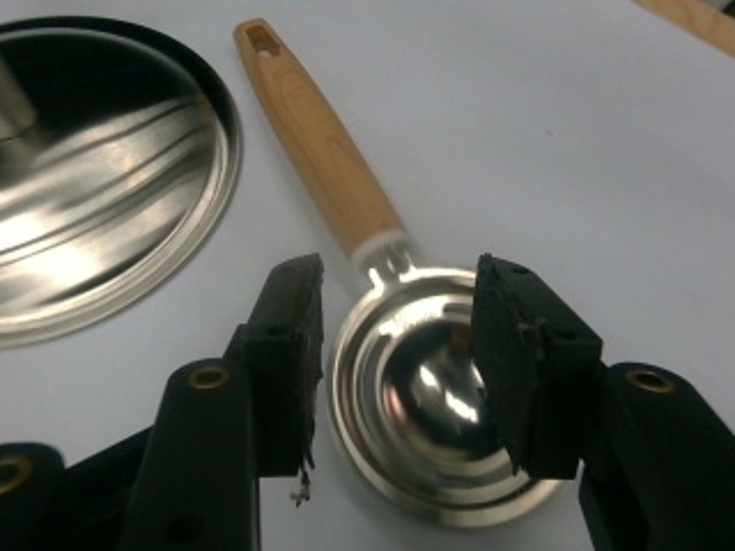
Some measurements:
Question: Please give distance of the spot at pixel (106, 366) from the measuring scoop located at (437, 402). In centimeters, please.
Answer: 9.9 centimeters

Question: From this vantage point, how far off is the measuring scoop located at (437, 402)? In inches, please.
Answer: 5.6 inches

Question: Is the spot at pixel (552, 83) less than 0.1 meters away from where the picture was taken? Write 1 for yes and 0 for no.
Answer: 0

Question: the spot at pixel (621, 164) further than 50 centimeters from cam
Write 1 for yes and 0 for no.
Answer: 0

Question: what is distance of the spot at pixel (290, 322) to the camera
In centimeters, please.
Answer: 7.7 centimeters

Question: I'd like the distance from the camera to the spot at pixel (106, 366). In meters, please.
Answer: 0.148 meters

